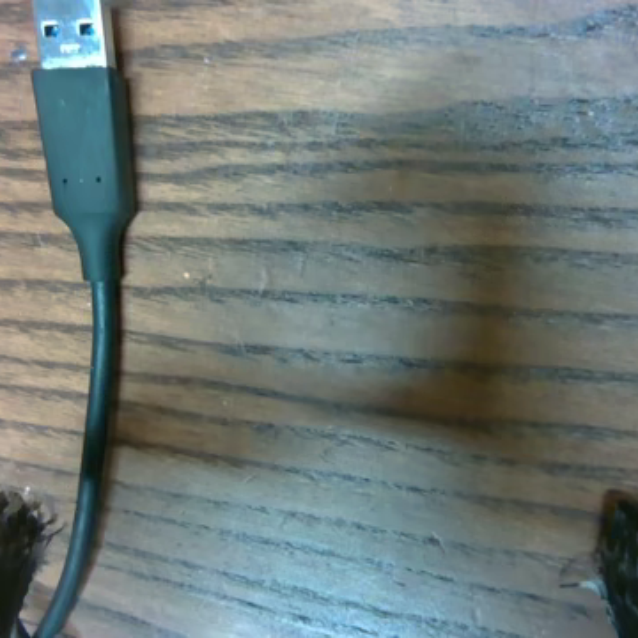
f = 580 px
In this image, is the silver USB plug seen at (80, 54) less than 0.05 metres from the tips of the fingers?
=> no
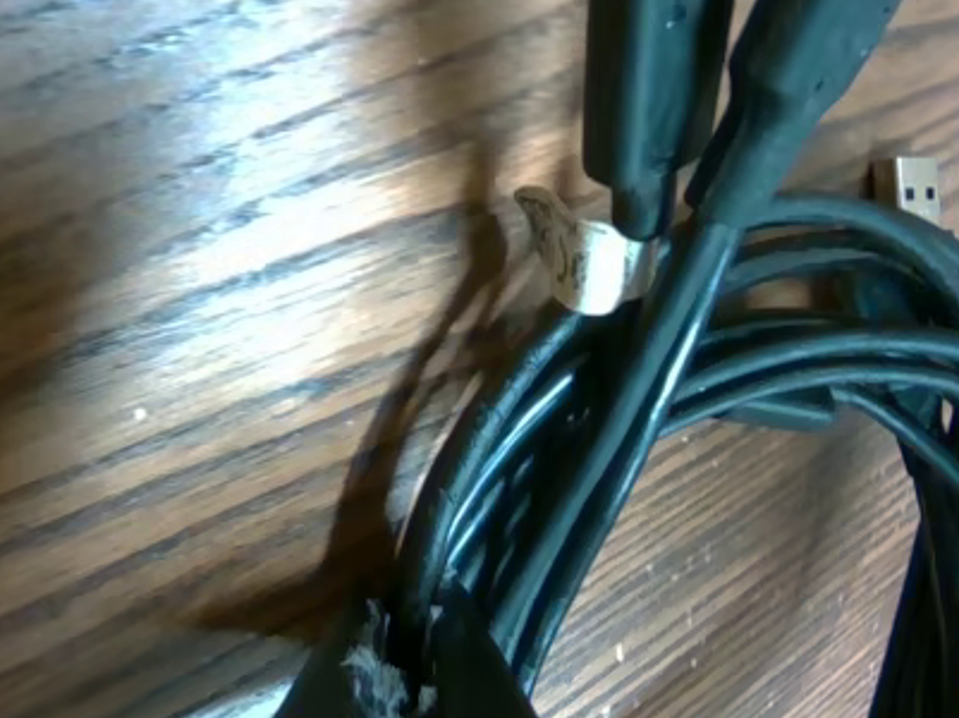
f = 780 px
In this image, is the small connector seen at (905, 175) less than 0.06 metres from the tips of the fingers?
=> no
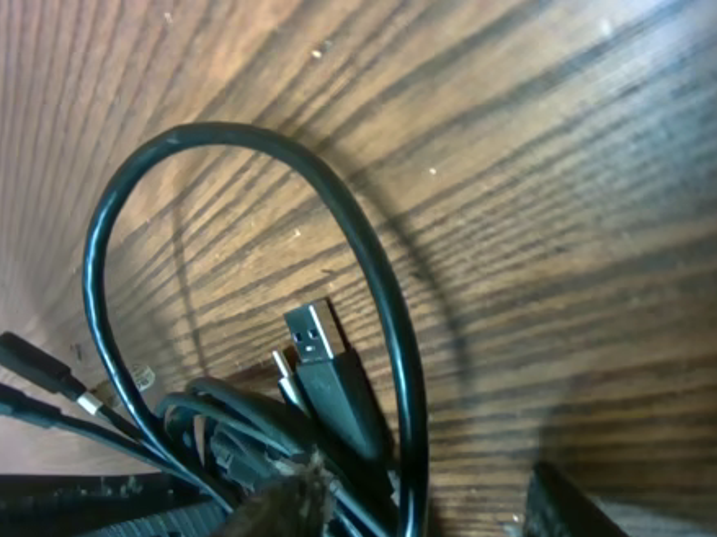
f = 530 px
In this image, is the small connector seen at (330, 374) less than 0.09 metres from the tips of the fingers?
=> yes
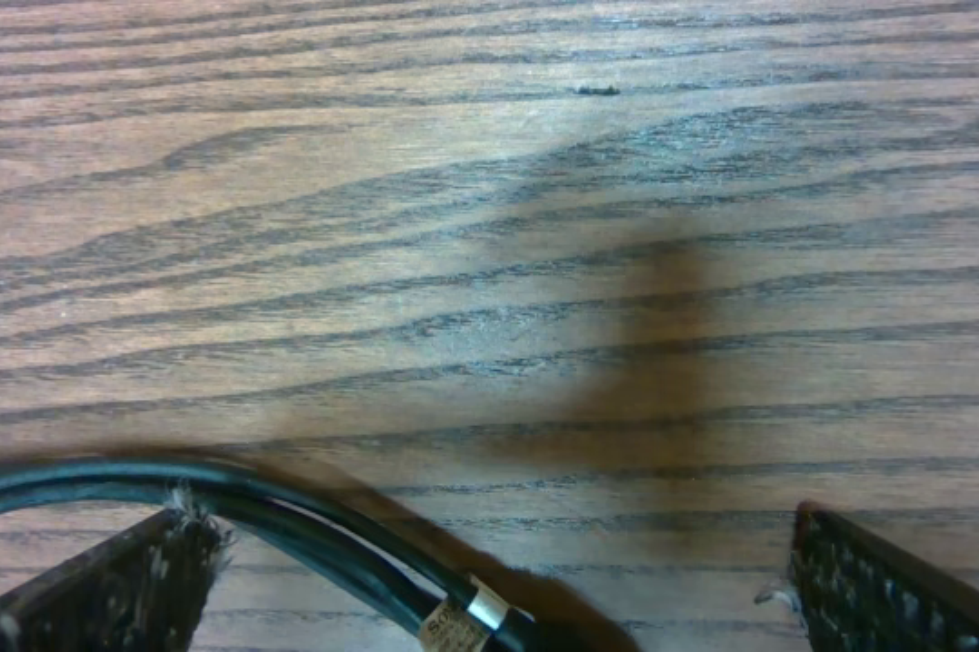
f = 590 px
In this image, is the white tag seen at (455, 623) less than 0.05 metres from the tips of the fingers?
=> yes
